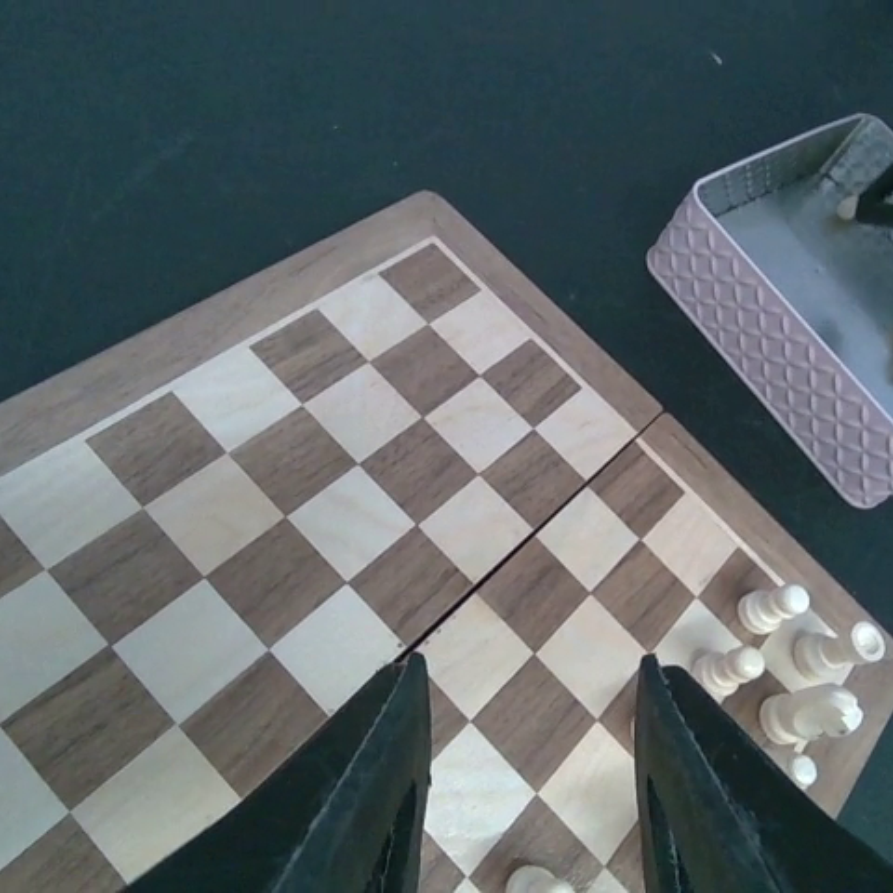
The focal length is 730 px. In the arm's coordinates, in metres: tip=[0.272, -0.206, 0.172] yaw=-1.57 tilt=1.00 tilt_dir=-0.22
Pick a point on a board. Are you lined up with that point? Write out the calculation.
Board: at (199, 531)
Spot straight below the gripper: (382, 790)
Error right in the picture ~ -0.065 m
Error up in the picture ~ 0.071 m
Picture right, in the arm's axes = (cos(yaw), sin(yaw)) = (cos(-1.57), sin(-1.57)) = (0.001, -1.000)
Picture up, in the arm's axes = (-sin(yaw), cos(yaw)) = (1.000, 0.001)
Move = error right * picture right + error up * picture up = -0.065 * (0.001, -1.000) + 0.071 * (1.000, 0.001) = (0.071, 0.065) m
New position = tip + move = (0.272, -0.206) + (0.071, 0.065) = (0.343, -0.141) m
Length of the move = sqrt(0.071**2 + 0.065**2) = 0.096 m
Lined up (within 0.02 m)? 0.096 >= 0.02, so no
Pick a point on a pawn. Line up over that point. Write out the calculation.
Pawn: at (761, 609)
Spot straight below the gripper: (382, 790)
Error right in the picture ~ 0.128 m
Error up in the picture ~ 0.064 m
Picture right, in the arm's axes = (cos(yaw), sin(yaw)) = (cos(-1.57), sin(-1.57)) = (0.001, -1.000)
Picture up, in the arm's axes = (-sin(yaw), cos(yaw)) = (1.000, 0.001)
Move = error right * picture right + error up * picture up = 0.128 * (0.001, -1.000) + 0.064 * (1.000, 0.001) = (0.064, -0.128) m
New position = tip + move = (0.272, -0.206) + (0.064, -0.128) = (0.336, -0.334) m
Length of the move = sqrt(0.064**2 + (-0.128)**2) = 0.143 m
Lined up already (within 0.02 m)? 0.143 >= 0.02, so no
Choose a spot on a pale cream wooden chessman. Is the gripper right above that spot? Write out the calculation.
Pale cream wooden chessman: at (819, 655)
Spot straight below the gripper: (382, 790)
Error right in the picture ~ 0.150 m
Error up in the picture ~ 0.049 m
Picture right, in the arm's axes = (cos(yaw), sin(yaw)) = (cos(-1.57), sin(-1.57)) = (0.001, -1.000)
Picture up, in the arm's axes = (-sin(yaw), cos(yaw)) = (1.000, 0.001)
Move = error right * picture right + error up * picture up = 0.150 * (0.001, -1.000) + 0.049 * (1.000, 0.001) = (0.049, -0.150) m
New position = tip + move = (0.272, -0.206) + (0.049, -0.150) = (0.321, -0.356) m
Length of the move = sqrt(0.049**2 + (-0.150)**2) = 0.158 m
Lined up (within 0.02 m)? 0.158 >= 0.02, so no
